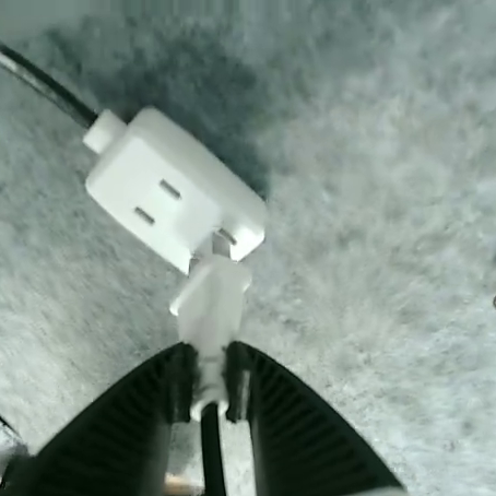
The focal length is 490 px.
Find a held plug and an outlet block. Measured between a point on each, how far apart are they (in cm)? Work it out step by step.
Held plug: pixel (210, 299), depth: about 12.4 cm
Outlet block: pixel (172, 201), depth: about 14.0 cm
Offset across the image: about 2.9 cm
Depth offset = 14.0 - 12.4 = 1.6 cm
Total distance = sqrt(offset across the image^2 + depth offset^2) = sqrt(2.9^2 + 1.6^2) = 3.3 cm
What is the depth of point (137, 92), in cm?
14.0
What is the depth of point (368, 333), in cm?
18.5
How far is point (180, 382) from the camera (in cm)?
10.9
